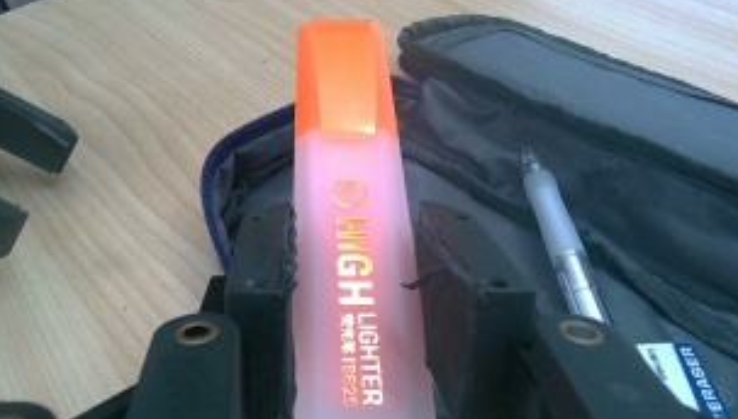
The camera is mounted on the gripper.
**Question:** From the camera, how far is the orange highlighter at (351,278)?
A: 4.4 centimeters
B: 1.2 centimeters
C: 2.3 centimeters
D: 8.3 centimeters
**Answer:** D

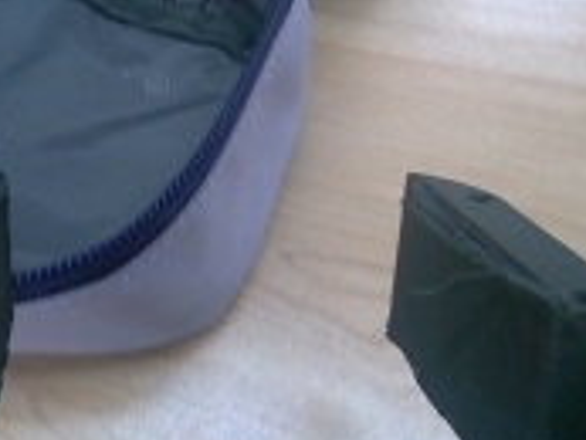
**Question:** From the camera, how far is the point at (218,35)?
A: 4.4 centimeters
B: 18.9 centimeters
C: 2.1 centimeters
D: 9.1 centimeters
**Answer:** B

